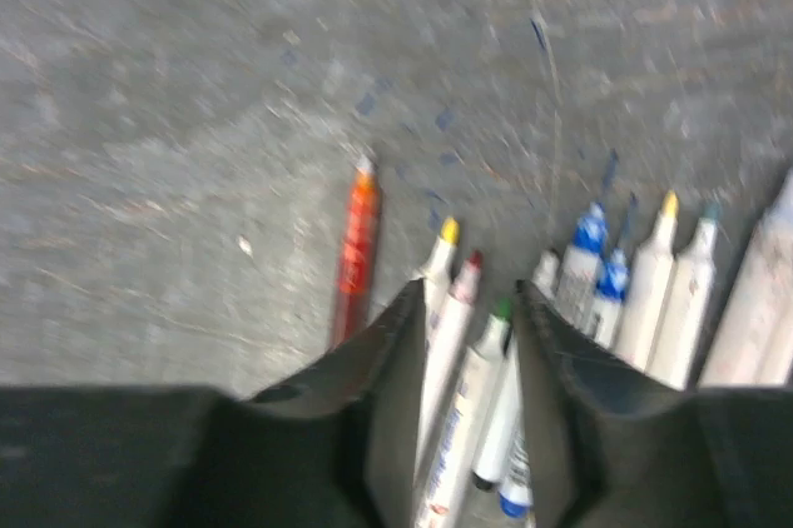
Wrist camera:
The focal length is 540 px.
Question: In gripper-forward terms, how far away is the red pen at pixel <356, 253> from the tips?
Answer: 2.9 cm

Question: On which side, left or right, of the fingers is the red pen at pixel <356, 253>?
Answer: left

